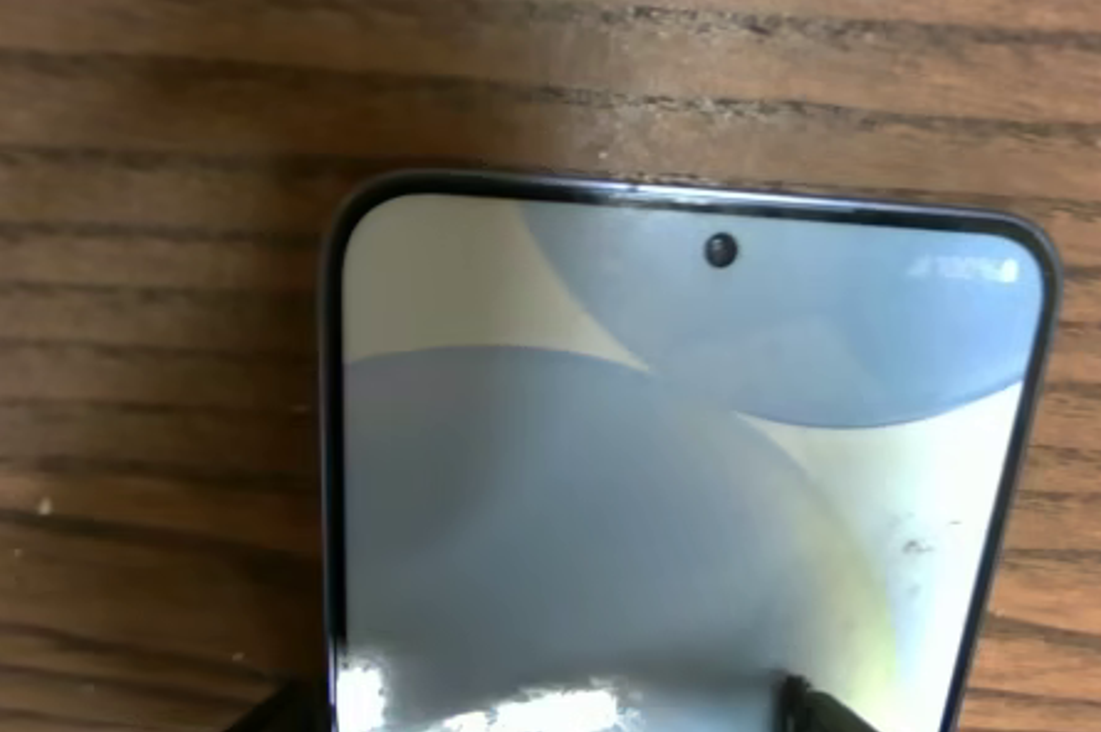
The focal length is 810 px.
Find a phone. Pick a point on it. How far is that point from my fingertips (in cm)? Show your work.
Where the fingertips would meet: pixel (563, 726), depth ≈ 9.5 cm
Phone: pixel (681, 389), depth ≈ 8.9 cm
Forward = object depth - fingertip depth = 8.9 - 9.5 = -0.6 cm
Right of the fingertips ≈ 1.3 cm
Down from the fingertips ≈ -4.0 cm
Distance = sqrt(forward^2 + right^2 + down^2) = sqrt((-0.6)^2 + 1.3^2 + (-4.0)^2) = 4.2 cm
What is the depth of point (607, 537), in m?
0.094
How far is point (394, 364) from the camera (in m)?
0.085
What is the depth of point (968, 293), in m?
0.091
